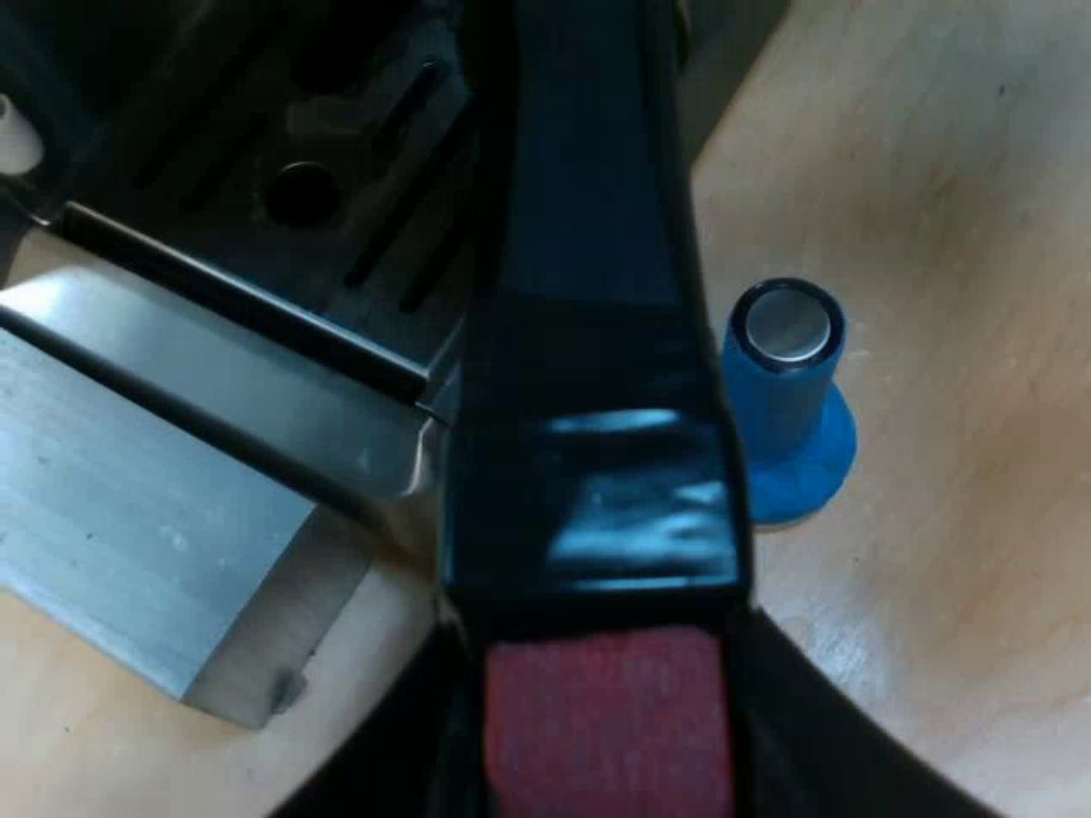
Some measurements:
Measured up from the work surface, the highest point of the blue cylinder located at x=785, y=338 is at 6.9 centimeters.
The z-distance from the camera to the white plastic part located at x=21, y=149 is 24.0 centimeters.
